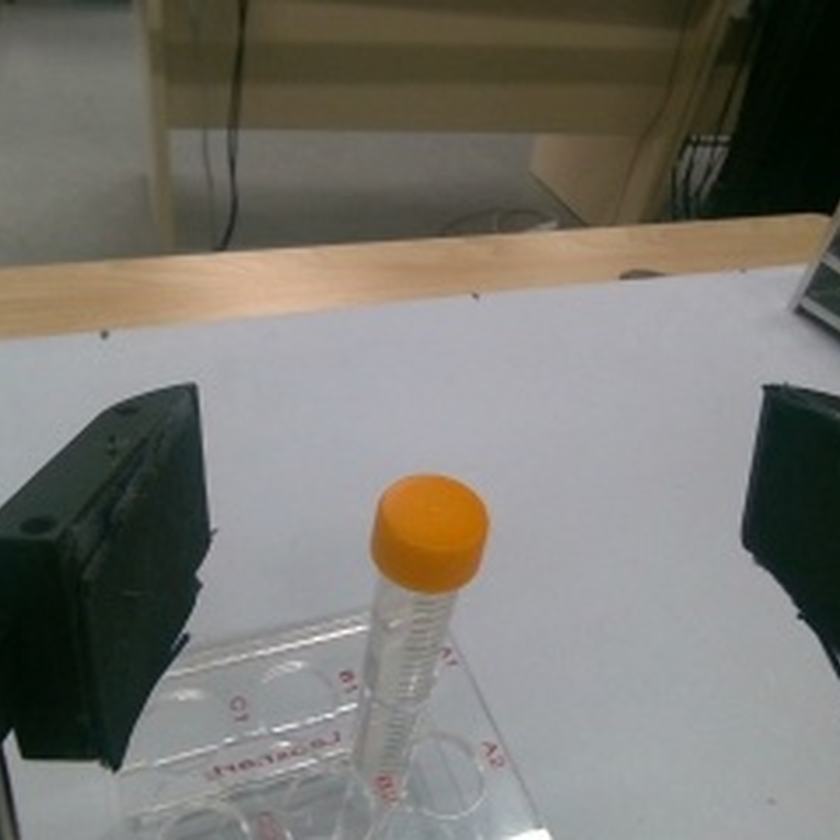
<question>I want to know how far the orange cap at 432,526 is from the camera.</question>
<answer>Close to 13.7 cm.</answer>
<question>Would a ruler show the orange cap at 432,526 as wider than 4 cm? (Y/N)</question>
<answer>N.</answer>
